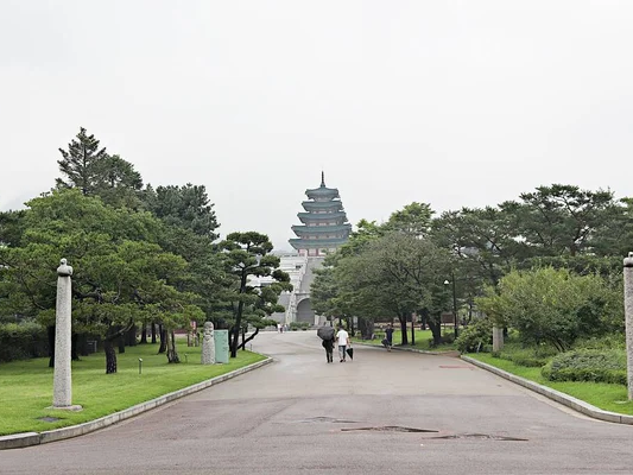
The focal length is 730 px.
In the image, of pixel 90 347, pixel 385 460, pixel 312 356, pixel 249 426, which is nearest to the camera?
pixel 385 460

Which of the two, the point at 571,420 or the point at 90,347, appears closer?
the point at 571,420

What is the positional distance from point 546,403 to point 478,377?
24.0 ft

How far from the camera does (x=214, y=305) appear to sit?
123 ft

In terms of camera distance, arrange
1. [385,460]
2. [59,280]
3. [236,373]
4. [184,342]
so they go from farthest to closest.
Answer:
[184,342]
[236,373]
[59,280]
[385,460]

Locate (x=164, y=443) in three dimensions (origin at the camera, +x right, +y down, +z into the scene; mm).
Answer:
(-2207, 2993, 10602)

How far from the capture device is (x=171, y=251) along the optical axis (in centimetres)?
3814

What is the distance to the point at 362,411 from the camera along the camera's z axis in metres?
14.0

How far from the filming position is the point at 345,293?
47631 mm

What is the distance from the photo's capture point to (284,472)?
797cm

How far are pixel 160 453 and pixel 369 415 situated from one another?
483cm

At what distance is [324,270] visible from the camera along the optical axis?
74.1 meters

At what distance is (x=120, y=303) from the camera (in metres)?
25.3

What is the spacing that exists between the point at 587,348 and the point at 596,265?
1487cm

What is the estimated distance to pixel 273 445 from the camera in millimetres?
9863

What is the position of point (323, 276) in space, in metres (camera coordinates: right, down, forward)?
(0.72, 3.86, 72.62)

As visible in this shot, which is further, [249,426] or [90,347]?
[90,347]

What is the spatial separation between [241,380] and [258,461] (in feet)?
49.2

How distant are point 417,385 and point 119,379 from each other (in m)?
8.93

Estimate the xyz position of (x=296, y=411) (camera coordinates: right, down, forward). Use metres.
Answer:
(-0.39, 3.38, 14.13)

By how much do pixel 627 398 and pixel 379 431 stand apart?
6107 millimetres

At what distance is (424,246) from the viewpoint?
43.6 meters

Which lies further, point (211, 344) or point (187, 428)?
point (211, 344)
